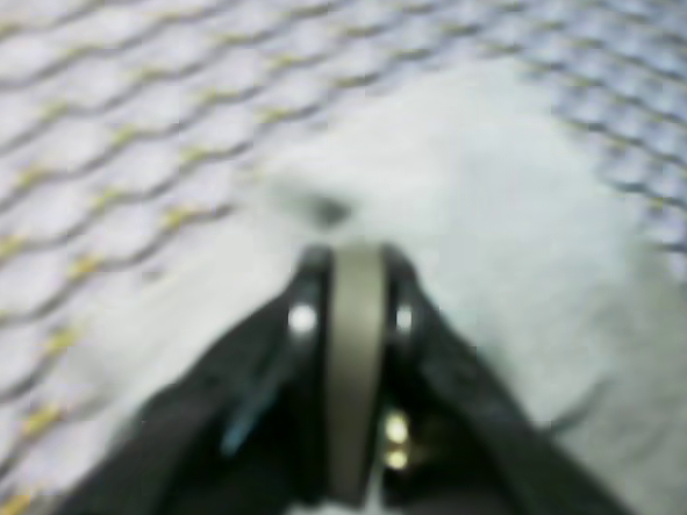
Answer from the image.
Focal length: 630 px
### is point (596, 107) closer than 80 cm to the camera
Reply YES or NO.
YES

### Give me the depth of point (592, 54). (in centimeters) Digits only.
34.0

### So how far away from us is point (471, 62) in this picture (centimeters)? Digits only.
31.2

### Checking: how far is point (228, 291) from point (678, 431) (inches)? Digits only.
8.1

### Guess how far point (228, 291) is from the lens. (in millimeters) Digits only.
217

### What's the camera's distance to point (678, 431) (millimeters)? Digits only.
272

